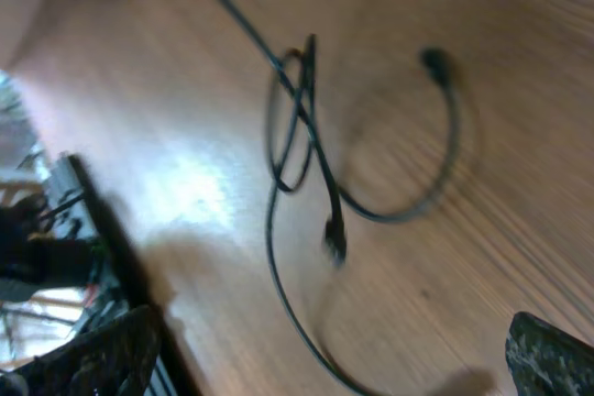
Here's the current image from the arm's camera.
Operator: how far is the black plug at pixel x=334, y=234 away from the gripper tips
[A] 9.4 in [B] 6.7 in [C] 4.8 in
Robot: A
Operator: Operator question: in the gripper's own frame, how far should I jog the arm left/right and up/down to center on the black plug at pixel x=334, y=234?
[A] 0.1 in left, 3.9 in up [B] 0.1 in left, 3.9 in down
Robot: B
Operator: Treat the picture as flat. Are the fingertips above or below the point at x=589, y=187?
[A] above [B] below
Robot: B
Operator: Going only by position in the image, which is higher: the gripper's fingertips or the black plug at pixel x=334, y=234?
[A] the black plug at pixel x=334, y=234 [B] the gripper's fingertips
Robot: A
